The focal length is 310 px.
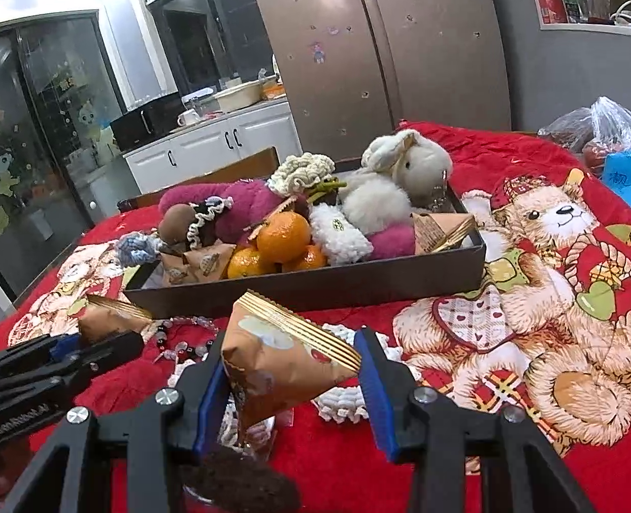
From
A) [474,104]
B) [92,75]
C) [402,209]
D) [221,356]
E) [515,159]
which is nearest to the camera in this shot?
[221,356]

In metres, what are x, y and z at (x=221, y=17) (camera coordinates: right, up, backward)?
(-0.615, 1.641, -1.605)

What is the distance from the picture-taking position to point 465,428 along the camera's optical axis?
68 millimetres

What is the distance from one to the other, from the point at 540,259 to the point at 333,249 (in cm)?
17.7

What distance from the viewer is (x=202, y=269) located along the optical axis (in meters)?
0.256

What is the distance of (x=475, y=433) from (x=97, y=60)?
276.3cm

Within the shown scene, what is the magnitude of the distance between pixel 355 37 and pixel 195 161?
49.50 inches

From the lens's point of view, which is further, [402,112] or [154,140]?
[154,140]

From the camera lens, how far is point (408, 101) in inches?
41.07

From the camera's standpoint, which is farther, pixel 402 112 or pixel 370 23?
pixel 402 112

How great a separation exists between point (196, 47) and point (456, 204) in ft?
7.614

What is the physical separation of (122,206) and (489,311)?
805 mm

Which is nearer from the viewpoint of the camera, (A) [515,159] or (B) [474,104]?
(A) [515,159]

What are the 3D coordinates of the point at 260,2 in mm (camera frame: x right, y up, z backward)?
(-190, 963, -879)

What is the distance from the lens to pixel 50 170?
1344mm

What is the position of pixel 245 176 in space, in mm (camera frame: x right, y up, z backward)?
(-152, 175, -656)

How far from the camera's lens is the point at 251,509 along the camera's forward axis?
0.104 m

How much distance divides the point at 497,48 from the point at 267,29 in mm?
878

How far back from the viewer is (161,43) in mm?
1718

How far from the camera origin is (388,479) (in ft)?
0.401

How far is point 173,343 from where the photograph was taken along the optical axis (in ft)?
0.797

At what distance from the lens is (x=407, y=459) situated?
2.58 inches

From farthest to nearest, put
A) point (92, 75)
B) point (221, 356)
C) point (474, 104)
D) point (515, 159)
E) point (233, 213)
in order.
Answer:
point (92, 75)
point (474, 104)
point (515, 159)
point (233, 213)
point (221, 356)
